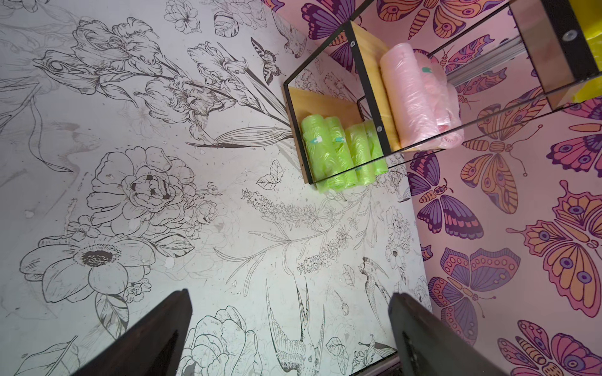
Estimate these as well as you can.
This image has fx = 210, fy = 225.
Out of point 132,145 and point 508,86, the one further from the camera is point 508,86.
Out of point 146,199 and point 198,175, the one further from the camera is point 198,175.
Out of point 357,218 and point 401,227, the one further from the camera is point 401,227.
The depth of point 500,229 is 0.611 m.
